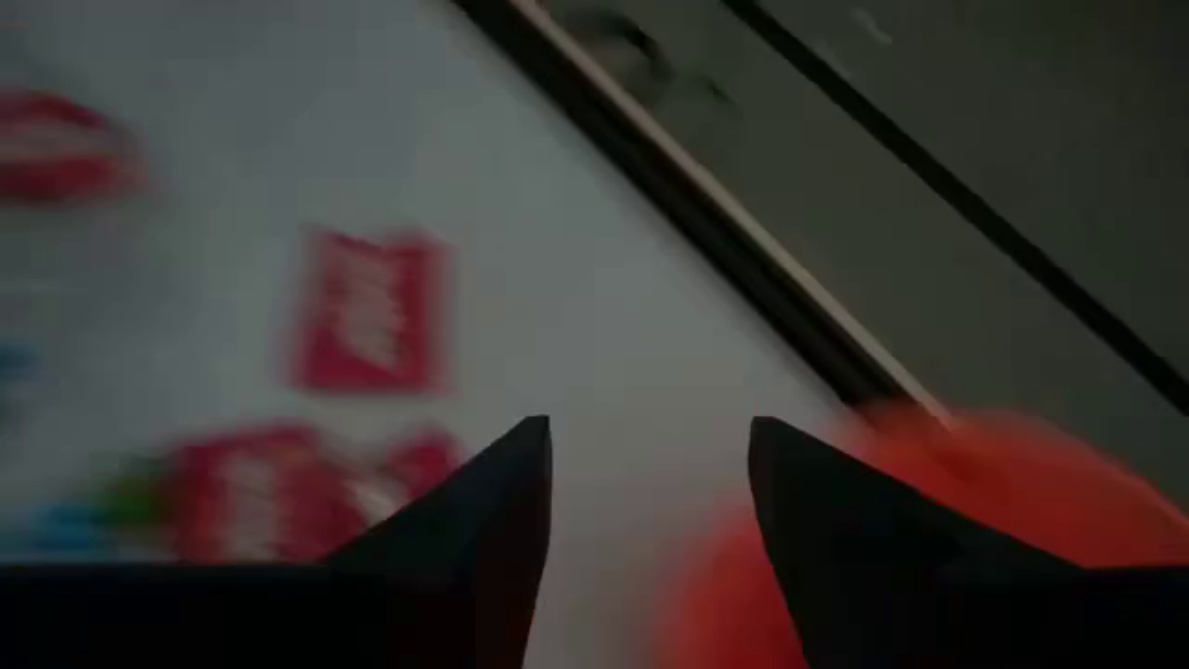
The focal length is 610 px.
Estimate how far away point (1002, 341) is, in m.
1.284
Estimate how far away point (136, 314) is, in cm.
30.3
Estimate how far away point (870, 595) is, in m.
0.069
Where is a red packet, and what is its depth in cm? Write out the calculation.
Position in the image: (368, 337)
Opposite edges: (309, 310), (435, 318)
Apparent span = sqrt((435 - 309)^2 + (318 - 310)^2) = 126 px
Real span: about 6.5 cm
Distance = focal length * real span / apparent span = 610 * 6.5 / 126 = 31.5 cm
